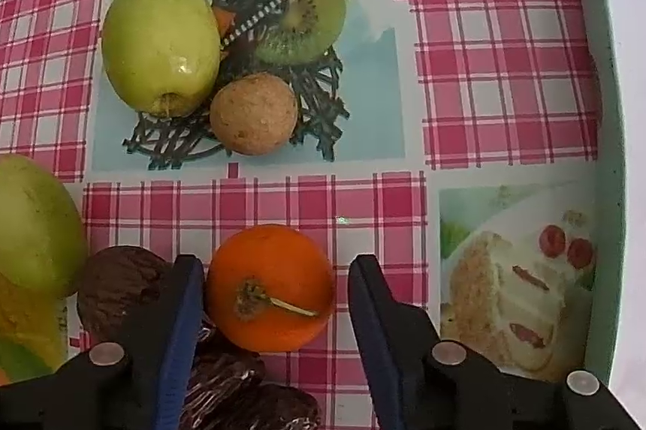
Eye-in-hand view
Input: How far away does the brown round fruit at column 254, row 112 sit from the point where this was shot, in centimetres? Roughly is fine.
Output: 13
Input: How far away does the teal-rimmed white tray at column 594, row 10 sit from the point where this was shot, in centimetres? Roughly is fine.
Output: 11
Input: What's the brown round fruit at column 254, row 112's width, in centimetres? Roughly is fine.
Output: 3
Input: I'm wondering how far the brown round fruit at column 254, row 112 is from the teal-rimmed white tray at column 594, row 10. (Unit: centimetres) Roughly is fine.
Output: 11
